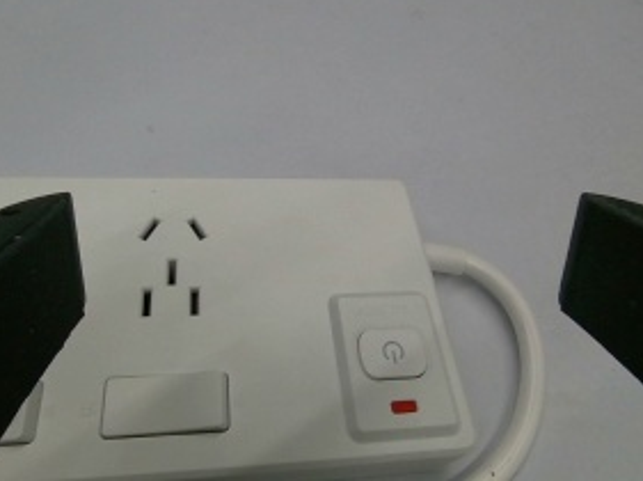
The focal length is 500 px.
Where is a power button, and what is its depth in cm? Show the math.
Location: (390, 347)
Edge pixels: (360, 353), (424, 353)
Size in the image = 424 - 360 = 64 px
Actual size ≈ 1.7 cm
Depth = focal length * actual size / size in the image = 500 * 1.7 / 64 = 13.3 cm
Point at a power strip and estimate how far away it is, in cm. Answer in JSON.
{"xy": [252, 363], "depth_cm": 12.5}
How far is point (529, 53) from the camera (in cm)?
26.3
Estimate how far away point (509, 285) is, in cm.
16.4
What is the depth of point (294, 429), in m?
0.117
